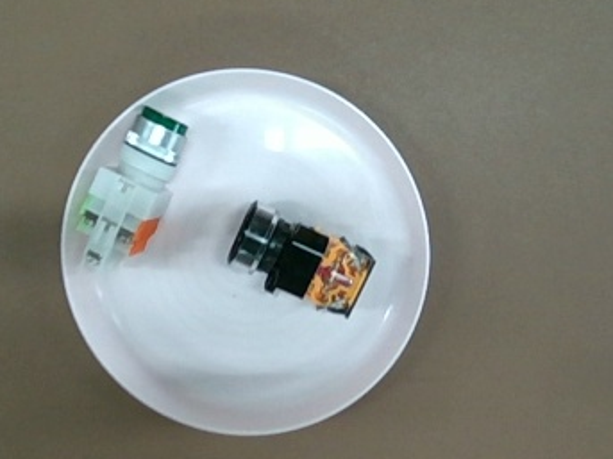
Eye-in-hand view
- need distance the plate at (245, 390) to point (551, 70)
Options: 22.7 cm | 48.3 cm | 10.6 cm
- 22.7 cm
- Depth reading at the switch at (302, 258)?
Options: 145.0 cm | 33.2 cm | 303.2 cm | 69.3 cm
- 33.2 cm
- What is the Euclidean distance between the switch at (302, 258) and point (4, 297)?
Options: 58.0 cm | 31.0 cm | 16.6 cm | 108.4 cm
- 16.6 cm
- How far does the camera sit from point (295, 124)?
Options: 76.5 cm | 35.2 cm | 16.2 cm | 165.9 cm
- 35.2 cm
- Judge whether point (376, 0) lies more than 20 cm away from the camera.
Options: No | Yes
- Yes
